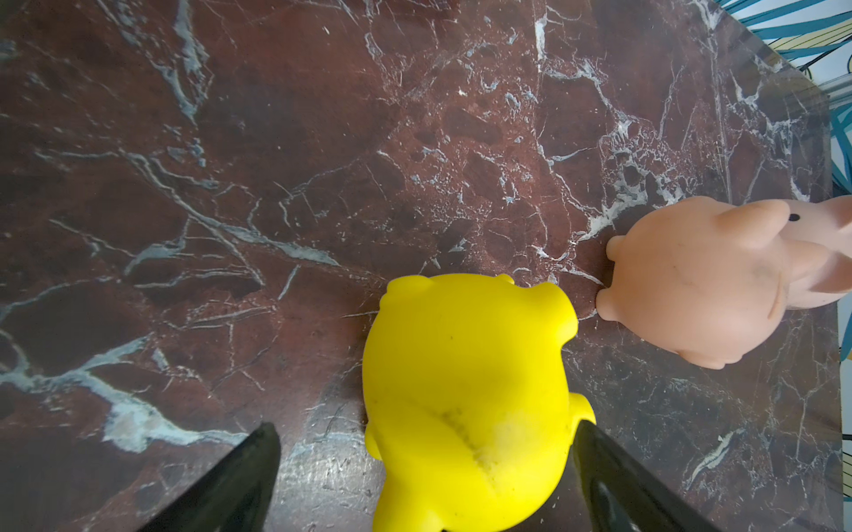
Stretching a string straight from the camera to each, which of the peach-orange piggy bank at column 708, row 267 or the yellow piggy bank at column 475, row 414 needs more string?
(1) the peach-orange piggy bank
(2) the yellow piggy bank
1

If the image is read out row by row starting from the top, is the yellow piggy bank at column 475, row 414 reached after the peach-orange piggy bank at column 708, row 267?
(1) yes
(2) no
1

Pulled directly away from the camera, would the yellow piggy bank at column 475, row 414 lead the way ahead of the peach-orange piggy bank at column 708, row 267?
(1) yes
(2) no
2

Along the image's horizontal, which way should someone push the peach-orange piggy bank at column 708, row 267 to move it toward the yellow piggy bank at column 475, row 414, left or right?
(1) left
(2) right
1

